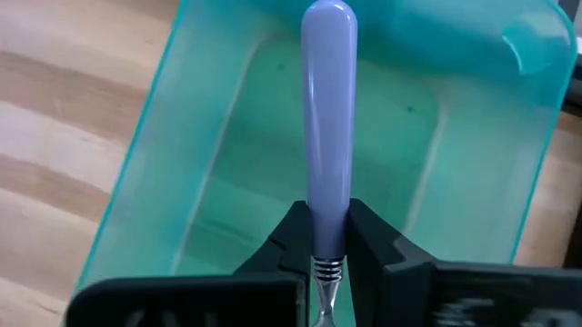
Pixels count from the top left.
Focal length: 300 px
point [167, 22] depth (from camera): 170mm.
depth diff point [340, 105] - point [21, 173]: -80mm.
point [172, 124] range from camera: 166mm.
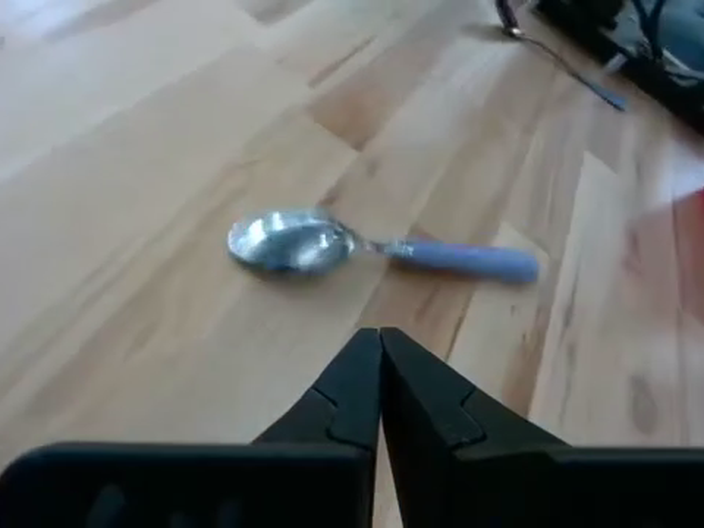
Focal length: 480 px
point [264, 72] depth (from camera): 259mm.
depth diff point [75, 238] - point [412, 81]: -155mm.
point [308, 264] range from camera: 202mm.
